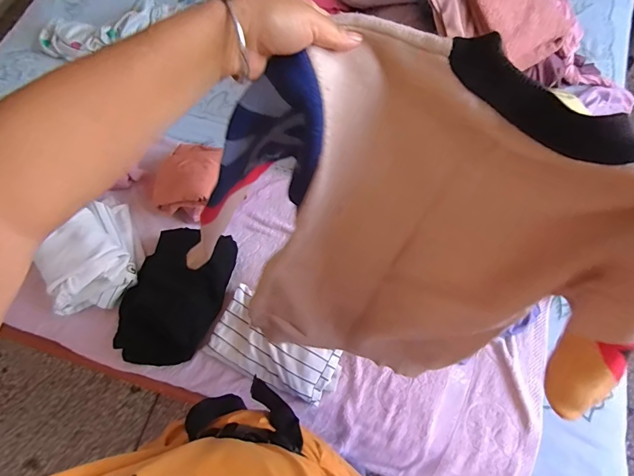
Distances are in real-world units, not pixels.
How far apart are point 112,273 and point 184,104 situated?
0.68m

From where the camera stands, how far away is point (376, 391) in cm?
80.3

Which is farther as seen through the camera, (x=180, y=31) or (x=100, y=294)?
(x=100, y=294)

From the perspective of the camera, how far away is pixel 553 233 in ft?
1.26

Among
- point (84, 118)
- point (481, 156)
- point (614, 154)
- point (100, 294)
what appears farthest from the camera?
point (100, 294)

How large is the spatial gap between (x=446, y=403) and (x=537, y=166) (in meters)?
0.59

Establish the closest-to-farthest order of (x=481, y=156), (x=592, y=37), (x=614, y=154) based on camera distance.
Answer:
(x=614, y=154) → (x=481, y=156) → (x=592, y=37)

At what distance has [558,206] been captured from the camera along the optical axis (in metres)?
0.37

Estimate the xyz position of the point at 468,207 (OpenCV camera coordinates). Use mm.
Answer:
(171, -34, 433)

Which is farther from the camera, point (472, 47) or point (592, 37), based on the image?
point (592, 37)

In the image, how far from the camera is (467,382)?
806 millimetres

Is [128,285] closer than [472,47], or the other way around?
[472,47]

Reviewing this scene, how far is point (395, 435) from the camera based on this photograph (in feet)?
2.52

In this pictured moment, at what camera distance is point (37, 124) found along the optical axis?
0.23m

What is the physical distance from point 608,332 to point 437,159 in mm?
224

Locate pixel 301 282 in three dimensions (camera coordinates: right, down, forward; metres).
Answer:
(-0.021, 0.062, 0.539)

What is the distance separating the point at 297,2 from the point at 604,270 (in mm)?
341

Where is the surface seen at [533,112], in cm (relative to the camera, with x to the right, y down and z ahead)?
(18.3, -10.6, 32.5)

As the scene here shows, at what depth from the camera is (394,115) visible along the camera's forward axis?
0.39m

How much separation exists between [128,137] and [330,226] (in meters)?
0.26

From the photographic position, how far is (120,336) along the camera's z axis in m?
0.85

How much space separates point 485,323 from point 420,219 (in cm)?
17.1

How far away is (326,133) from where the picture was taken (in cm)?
34.4
